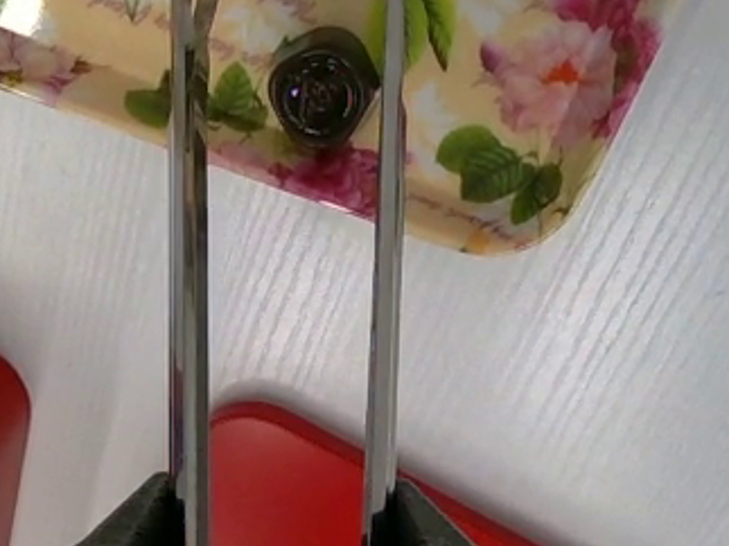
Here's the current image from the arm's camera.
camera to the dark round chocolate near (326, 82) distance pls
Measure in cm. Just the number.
21.2
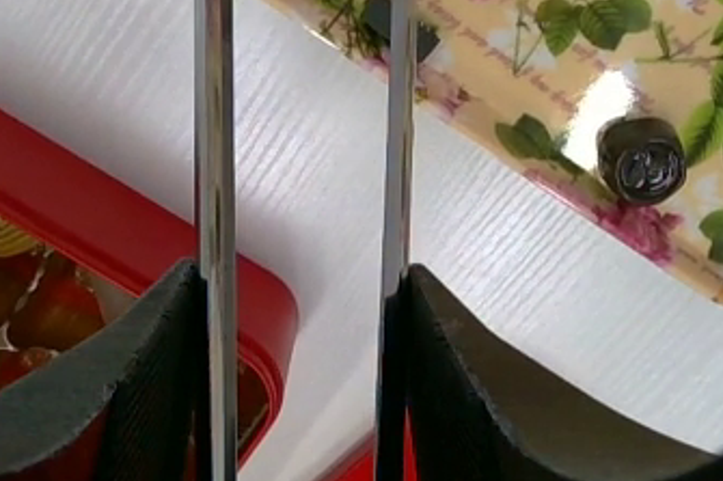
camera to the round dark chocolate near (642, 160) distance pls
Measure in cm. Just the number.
27.4
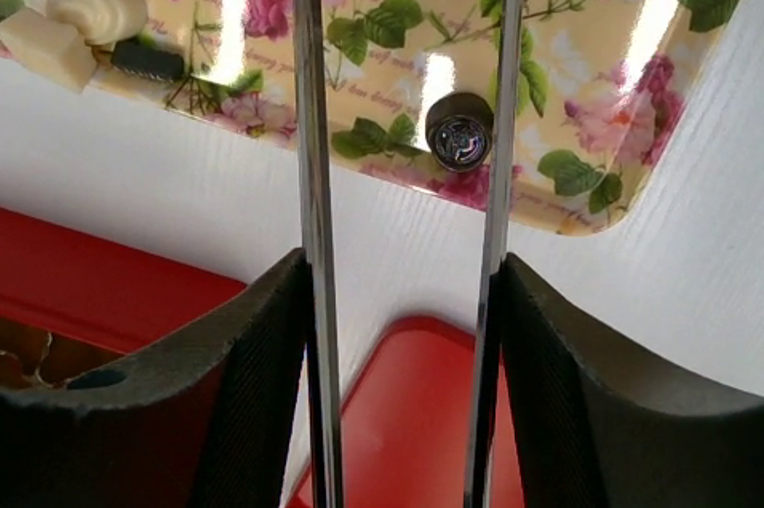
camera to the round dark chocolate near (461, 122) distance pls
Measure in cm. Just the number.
22.9
